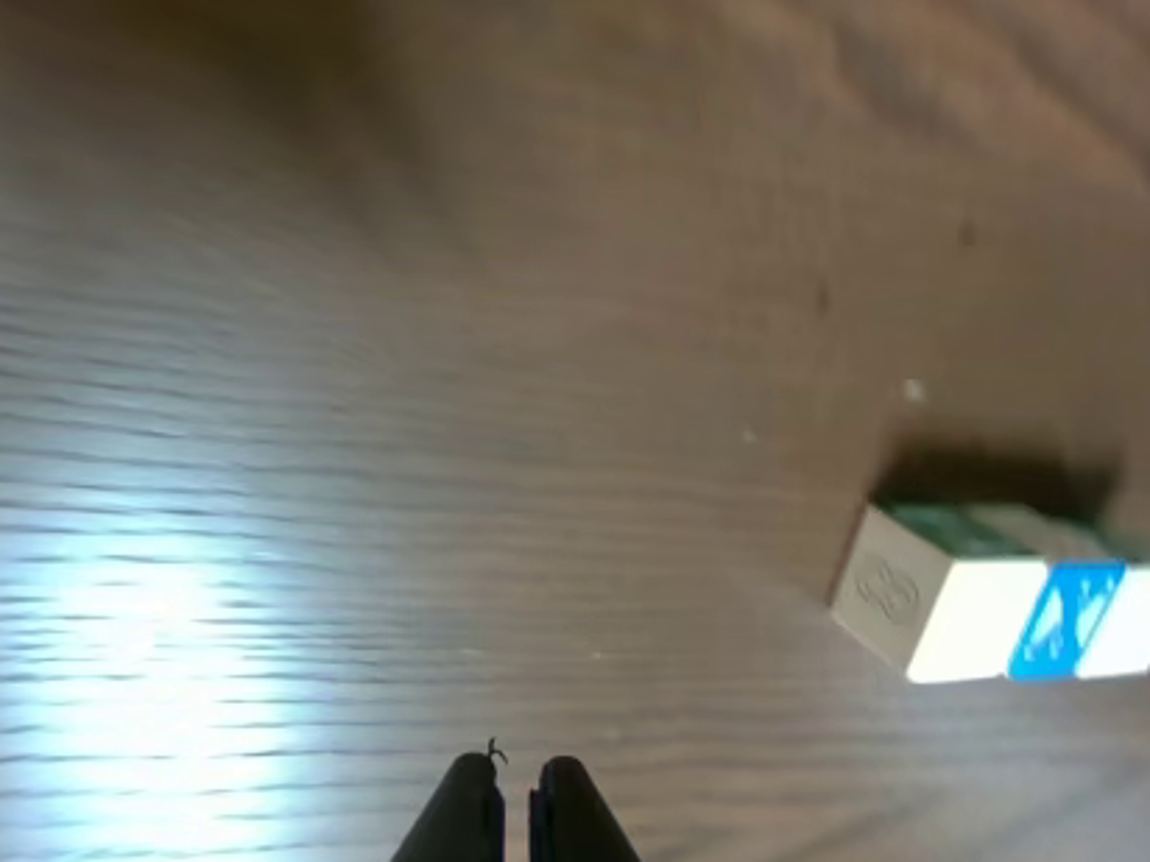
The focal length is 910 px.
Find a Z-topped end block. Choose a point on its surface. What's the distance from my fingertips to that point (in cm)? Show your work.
Where the fingertips would meet: pixel (508, 802), depth ≈ 9.5 cm
Z-topped end block: pixel (992, 590), depth ≈ 19.7 cm
Forward = object depth − fingertip depth = 19.7 − 9.5 = 10.2 cm
Right of the fingertips ≈ 10.4 cm
Down from the fingertips ≈ -1.0 cm
Total distance = √(forward² + right² + down²) = √(10.2² + 10.4² + (-1.0)²) = 14.6 cm
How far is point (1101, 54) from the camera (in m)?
0.19
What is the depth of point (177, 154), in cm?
13.0
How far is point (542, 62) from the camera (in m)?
0.14
